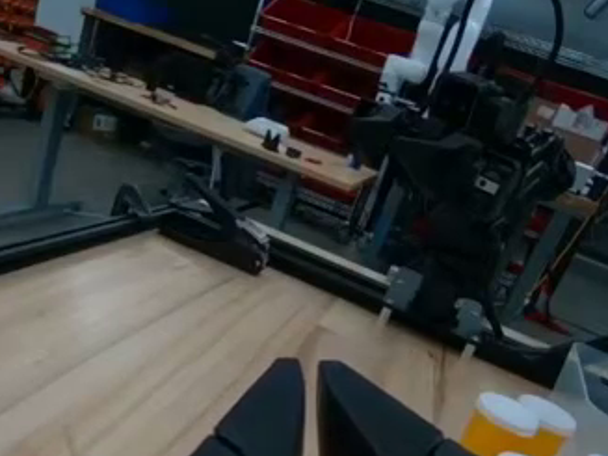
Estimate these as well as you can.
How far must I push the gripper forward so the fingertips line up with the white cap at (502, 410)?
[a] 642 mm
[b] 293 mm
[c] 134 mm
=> b
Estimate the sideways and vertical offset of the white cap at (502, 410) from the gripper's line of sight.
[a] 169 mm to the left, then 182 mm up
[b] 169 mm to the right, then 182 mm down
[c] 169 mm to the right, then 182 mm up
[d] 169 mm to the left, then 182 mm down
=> b
